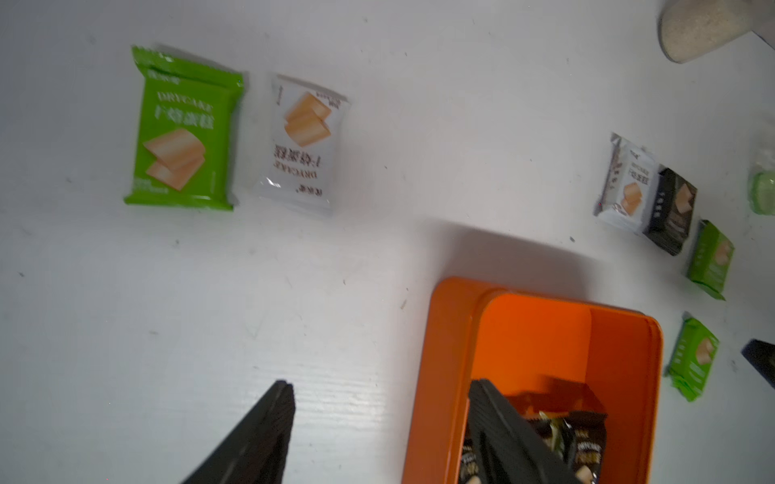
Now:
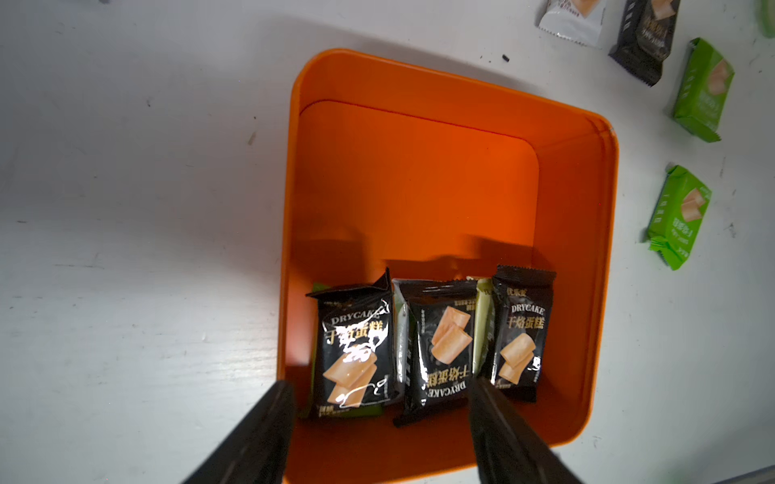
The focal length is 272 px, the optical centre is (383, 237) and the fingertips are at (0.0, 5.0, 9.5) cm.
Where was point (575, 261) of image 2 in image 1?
[625, 412]
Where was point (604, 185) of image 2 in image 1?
[650, 362]
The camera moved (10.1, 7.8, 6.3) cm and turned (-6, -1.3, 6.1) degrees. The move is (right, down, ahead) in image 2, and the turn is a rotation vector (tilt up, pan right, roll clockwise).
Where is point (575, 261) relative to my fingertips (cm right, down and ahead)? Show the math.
Same point in image 1: (625, 412)
Lens distortion: small, but non-square pixels can throw off triangulation
Estimated depth ~ 18.0 cm
Right of the camera = (x - centre x) * depth / focal length = (575 - 383) * 18.0 / 272 = 12.7 cm
Down from the camera = (y - centre y) * depth / focal length = (261 - 237) * 18.0 / 272 = 1.6 cm
From the fingertips = (right, down, depth) - fingertips = (12.7, 1.6, 18.0) - (0.0, 5.0, 9.5) = (12.7, -3.4, 8.5) cm
Is that point where the fingertips would close? no
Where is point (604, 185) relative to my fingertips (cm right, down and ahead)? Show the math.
Same point in image 1: (650, 362)
Lens distortion: small, but non-square pixels can throw off triangulation
Estimated depth ~ 16.3 cm
Right of the camera ~ 13.3 cm
Down from the camera ~ -2.9 cm
From the fingertips = (right, down, depth) - fingertips = (13.3, -2.9, 16.3) - (0.0, 5.0, 9.5) = (13.3, -7.9, 6.8) cm
Is that point where the fingertips would close? no
